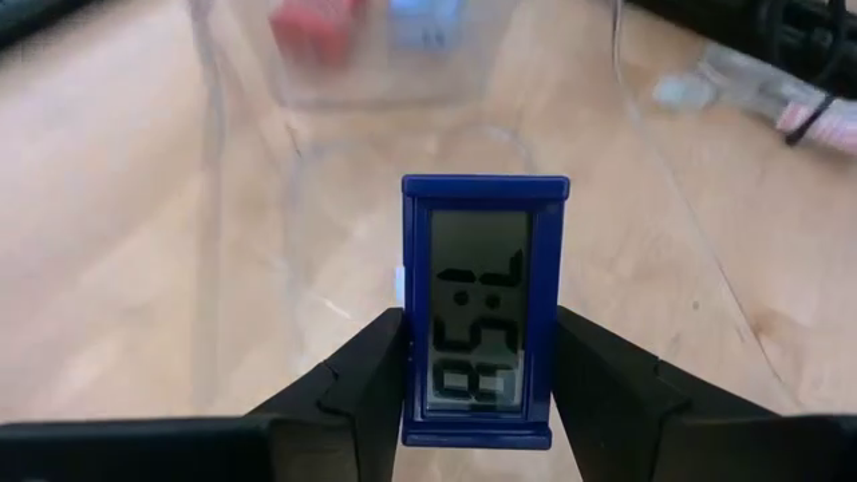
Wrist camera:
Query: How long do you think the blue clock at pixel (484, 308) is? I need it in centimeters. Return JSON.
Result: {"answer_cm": 5.9}
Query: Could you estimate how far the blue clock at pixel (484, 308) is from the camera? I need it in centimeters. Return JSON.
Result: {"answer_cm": 9.7}
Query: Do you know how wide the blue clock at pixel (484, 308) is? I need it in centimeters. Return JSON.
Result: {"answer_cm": 3.3}
